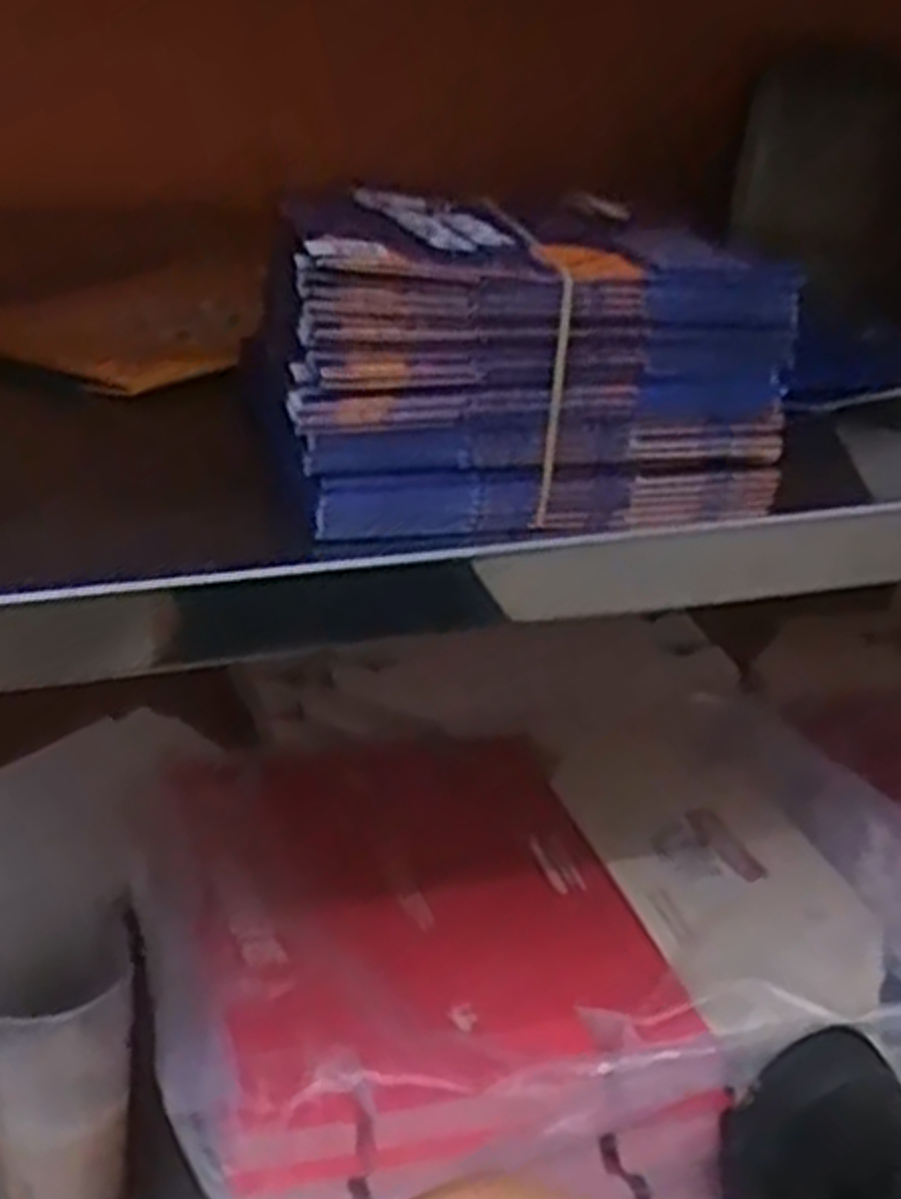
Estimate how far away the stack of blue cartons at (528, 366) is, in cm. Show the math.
Opposite edges: (261, 353), (795, 353)
Physical size ≈ 19.0 cm
Size in the image = 795 - 261 = 534 px
Focal length ≈ 1350 px
Depth = focal length · physical size / size in the image = 1350 · 19.0 / 534 = 48.0 cm
